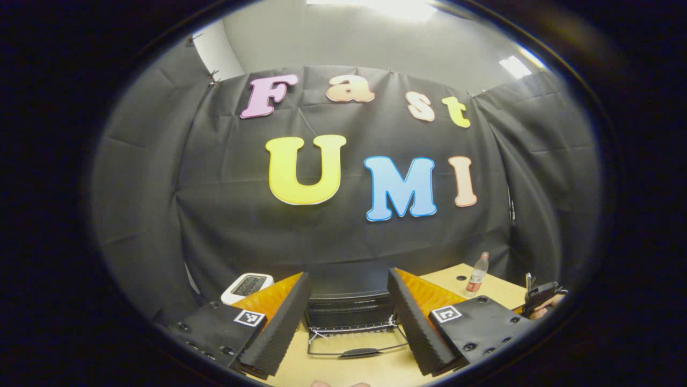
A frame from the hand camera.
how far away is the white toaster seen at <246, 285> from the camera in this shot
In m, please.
I'd estimate 0.422 m.
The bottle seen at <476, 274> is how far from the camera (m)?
Its depth is about 0.430 m.
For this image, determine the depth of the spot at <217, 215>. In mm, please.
That's 621 mm.
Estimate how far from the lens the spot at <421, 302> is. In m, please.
About 0.079 m.
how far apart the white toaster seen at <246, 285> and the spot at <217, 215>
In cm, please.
approx 39.7 cm
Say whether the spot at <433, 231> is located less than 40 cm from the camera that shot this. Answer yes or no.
No.
